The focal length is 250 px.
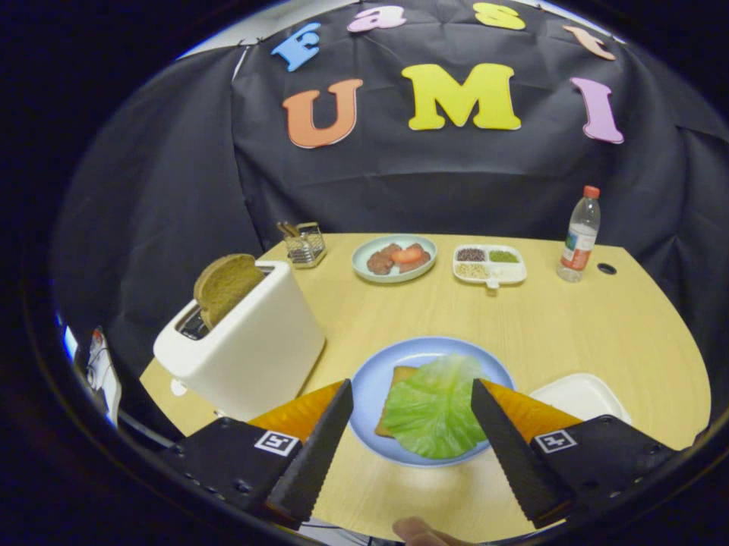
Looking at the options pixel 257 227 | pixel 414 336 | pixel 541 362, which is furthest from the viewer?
pixel 257 227

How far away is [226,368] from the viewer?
7.75 inches

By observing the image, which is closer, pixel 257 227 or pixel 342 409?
pixel 342 409

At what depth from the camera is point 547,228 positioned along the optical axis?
2.117 feet

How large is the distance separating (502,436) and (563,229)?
0.862m

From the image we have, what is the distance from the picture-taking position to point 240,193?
0.919 meters

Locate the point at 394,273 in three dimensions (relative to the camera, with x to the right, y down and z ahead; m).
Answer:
(0.066, 0.001, 0.539)

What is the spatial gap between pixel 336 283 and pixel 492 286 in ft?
1.076

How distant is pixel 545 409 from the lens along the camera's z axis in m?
0.073

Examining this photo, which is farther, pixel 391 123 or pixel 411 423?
pixel 391 123

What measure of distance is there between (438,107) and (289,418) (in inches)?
34.19

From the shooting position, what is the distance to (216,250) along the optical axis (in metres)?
0.880

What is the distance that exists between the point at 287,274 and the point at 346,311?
0.590ft

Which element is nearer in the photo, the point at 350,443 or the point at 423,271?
the point at 350,443

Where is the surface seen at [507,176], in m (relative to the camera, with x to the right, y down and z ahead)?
(0.427, -0.359, 0.612)

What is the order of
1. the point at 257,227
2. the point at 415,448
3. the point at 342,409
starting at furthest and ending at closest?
the point at 257,227 → the point at 415,448 → the point at 342,409

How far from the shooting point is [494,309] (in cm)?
37.8

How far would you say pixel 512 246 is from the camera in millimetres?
564

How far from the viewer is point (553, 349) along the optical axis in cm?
26.4

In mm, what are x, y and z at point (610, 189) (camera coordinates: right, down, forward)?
(792, -347, 450)

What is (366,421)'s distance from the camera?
0.232 metres

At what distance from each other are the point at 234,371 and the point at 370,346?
0.214 m

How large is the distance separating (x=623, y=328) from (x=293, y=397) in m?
0.558
